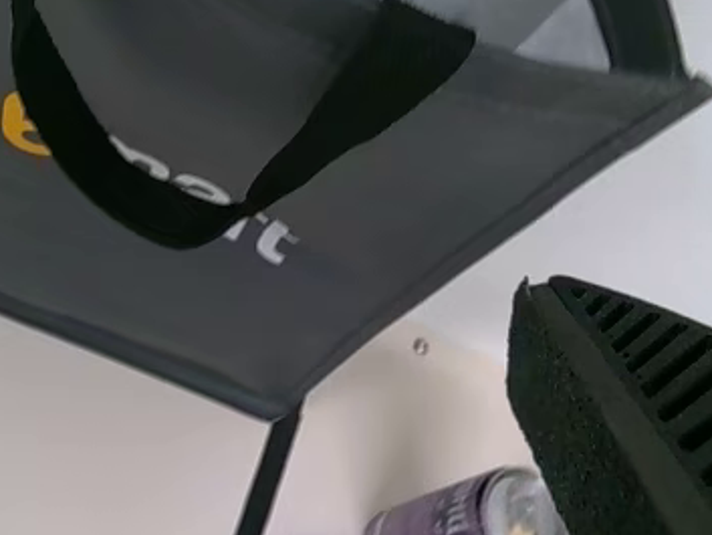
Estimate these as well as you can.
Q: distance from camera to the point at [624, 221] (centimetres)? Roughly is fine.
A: 50
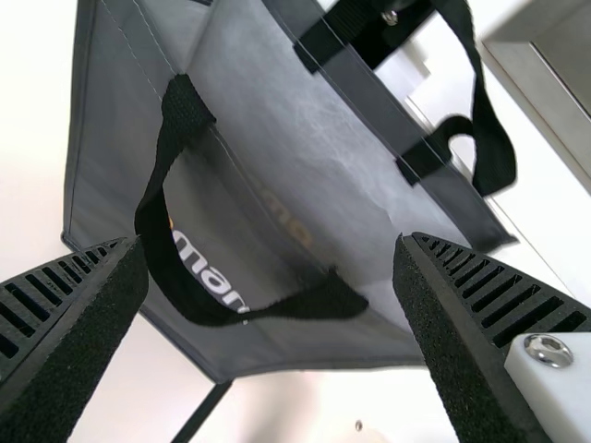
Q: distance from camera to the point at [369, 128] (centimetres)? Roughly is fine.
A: 28
